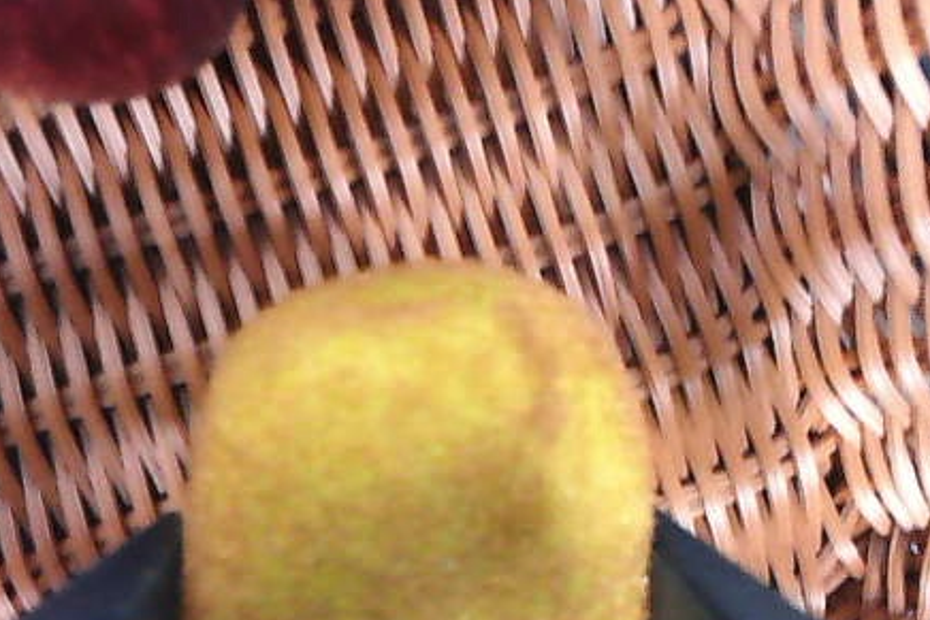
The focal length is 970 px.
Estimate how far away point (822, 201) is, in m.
0.134
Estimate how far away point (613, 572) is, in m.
0.099
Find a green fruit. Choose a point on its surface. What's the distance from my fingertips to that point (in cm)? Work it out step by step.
Where the fingertips would meet: at (421, 536), depth: about 12.3 cm
Green fruit: at (419, 520), depth: about 9.3 cm
Ahead = object depth - fingertip depth = 9.3 - 12.3 = -3.0 cm
Right of the fingertips: about 0.0 cm
Down from the fingertips: about -0.9 cm
Distance = sqrt(ahead^2 + right^2 + down^2) = sqrt((-3.0)^2 + 0.0^2 + (-0.9)^2) = 3.1 cm
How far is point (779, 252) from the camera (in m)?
0.143
